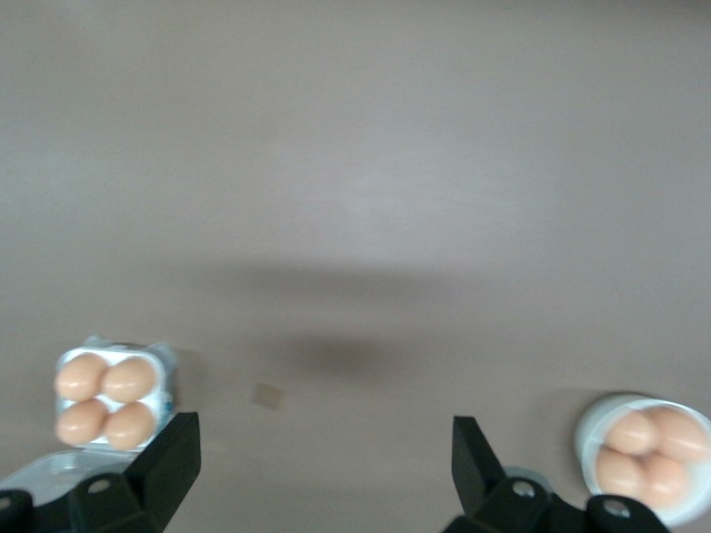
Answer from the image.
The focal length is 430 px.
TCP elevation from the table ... 27cm.
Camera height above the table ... 43cm.
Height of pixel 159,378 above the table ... 3cm.
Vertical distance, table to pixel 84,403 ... 5cm.
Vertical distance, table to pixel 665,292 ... 0cm.
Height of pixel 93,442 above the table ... 4cm.
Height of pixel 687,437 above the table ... 5cm.
